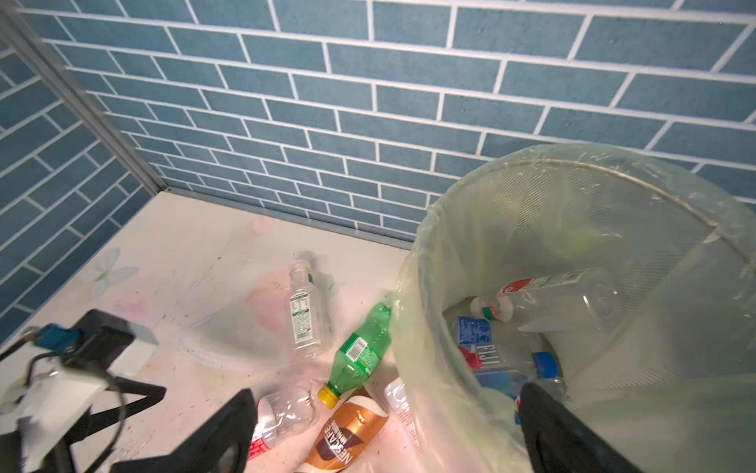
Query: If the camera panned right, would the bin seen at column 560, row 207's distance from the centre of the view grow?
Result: no
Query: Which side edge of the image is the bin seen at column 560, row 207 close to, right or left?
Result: right
